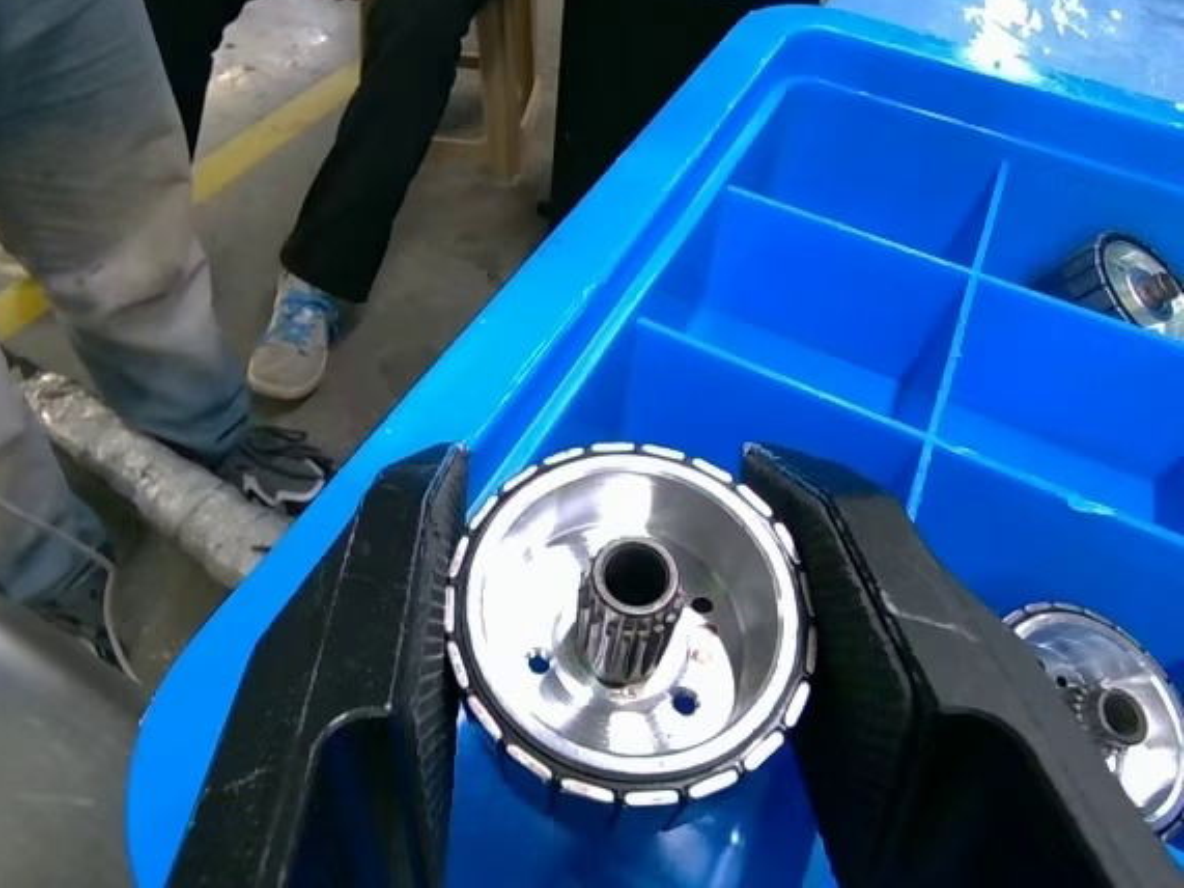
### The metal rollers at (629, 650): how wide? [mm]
Around 35mm, I'd say.

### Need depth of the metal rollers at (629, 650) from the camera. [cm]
7.5cm.

